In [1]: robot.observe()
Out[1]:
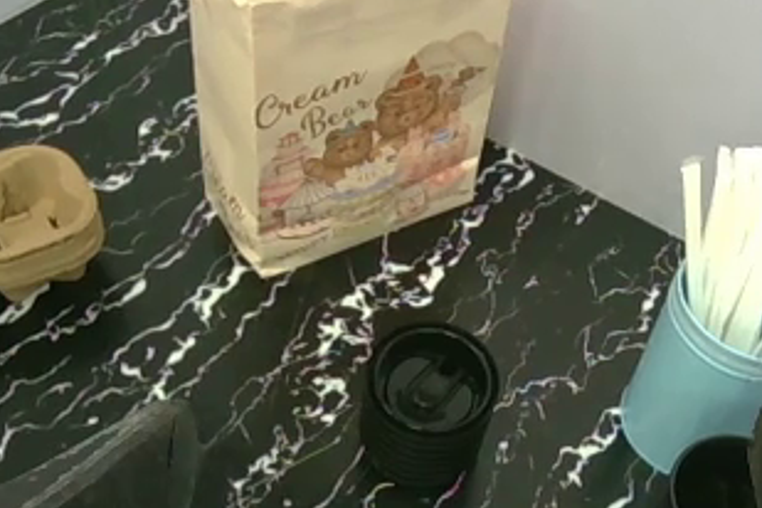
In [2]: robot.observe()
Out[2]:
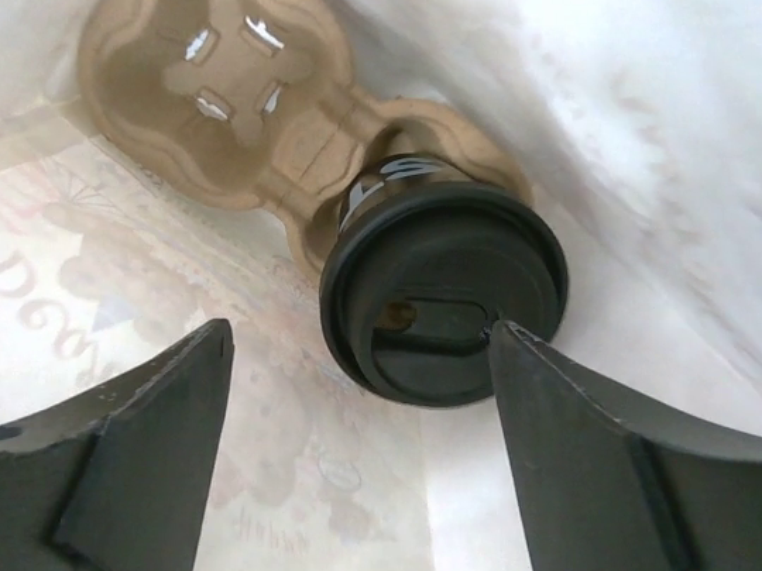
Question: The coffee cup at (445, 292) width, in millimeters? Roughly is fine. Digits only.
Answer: 81

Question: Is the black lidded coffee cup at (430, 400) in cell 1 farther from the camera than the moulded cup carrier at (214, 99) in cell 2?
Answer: Yes

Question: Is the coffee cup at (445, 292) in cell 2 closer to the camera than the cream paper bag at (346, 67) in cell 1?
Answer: Yes

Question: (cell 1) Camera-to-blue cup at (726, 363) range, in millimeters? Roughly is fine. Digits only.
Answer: 614

